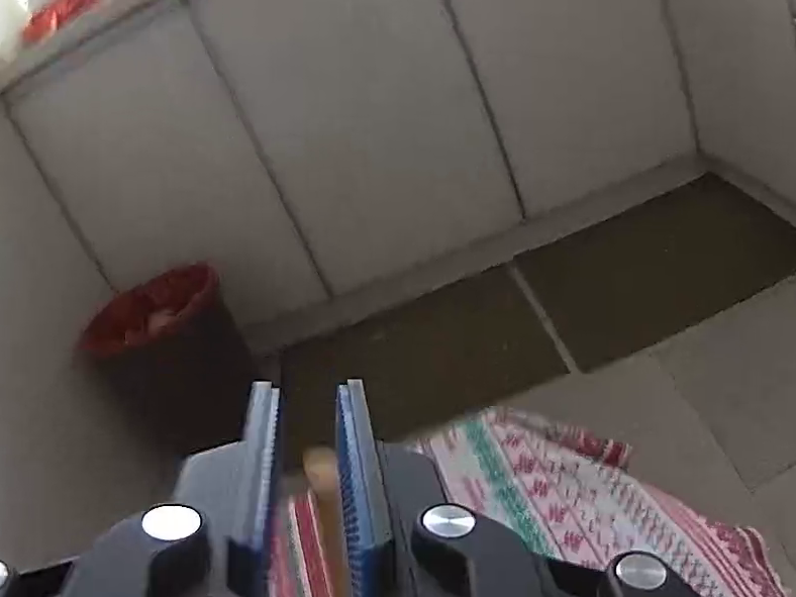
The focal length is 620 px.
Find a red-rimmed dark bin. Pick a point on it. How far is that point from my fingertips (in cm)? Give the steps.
Where the fingertips would meet: at (314, 421), depth: about 12.9 cm
Red-rimmed dark bin: at (165, 345), depth: about 94.5 cm
Ahead = object depth - fingertip depth = 94.5 - 12.9 = 81.6 cm
Right of the fingertips: about -22.5 cm
Down from the fingertips: about 11.3 cm
Total distance = sqrt(ahead^2 + right^2 + down^2) = sqrt(81.6^2 + (-22.5)^2 + 11.3^2) = 85.4 cm
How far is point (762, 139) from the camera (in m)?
0.819
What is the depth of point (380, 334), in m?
1.196
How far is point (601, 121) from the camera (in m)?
1.068
